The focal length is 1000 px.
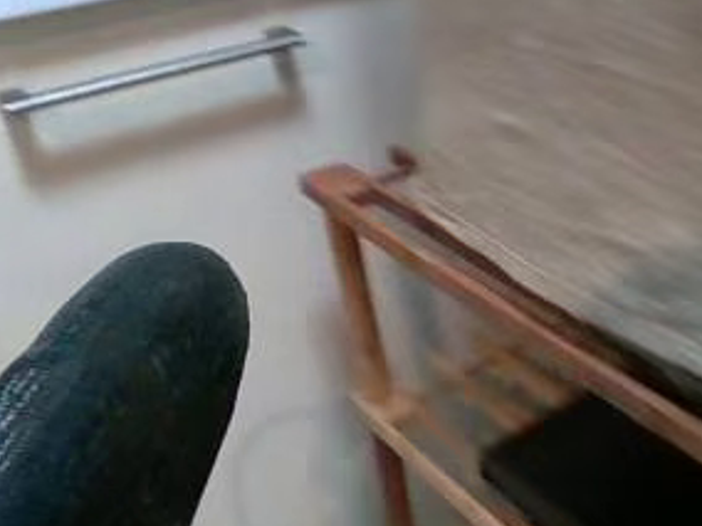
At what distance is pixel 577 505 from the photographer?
53.9cm

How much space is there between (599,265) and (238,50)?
32.8cm

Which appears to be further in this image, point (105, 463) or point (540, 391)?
point (540, 391)

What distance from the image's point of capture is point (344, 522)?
85.4cm

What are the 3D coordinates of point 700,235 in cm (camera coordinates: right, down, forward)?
(12.1, -1.0, 33.5)

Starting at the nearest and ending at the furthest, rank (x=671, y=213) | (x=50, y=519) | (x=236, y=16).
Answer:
1. (x=50, y=519)
2. (x=671, y=213)
3. (x=236, y=16)

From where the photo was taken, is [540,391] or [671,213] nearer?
[671,213]

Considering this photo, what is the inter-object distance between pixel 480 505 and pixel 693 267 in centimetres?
30.5

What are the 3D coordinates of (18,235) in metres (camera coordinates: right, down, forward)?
(-0.201, -0.017, 0.638)

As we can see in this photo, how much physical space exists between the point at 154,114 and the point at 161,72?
0.034m

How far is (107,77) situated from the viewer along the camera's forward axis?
24.11 inches

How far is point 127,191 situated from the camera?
656mm

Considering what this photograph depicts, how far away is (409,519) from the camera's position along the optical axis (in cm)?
76.4

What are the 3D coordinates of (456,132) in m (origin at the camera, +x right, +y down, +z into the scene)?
(0.050, -0.062, 0.468)

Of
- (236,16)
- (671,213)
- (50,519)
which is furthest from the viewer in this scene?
(236,16)

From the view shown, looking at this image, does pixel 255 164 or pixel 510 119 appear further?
pixel 255 164

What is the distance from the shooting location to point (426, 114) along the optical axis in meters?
0.493

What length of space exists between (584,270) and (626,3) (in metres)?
0.114

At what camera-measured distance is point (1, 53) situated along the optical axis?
23.48 inches

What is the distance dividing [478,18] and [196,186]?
301mm

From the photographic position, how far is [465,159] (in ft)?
1.532

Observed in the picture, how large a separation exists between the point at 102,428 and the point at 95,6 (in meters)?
0.573

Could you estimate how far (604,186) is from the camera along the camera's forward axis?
37.4 cm
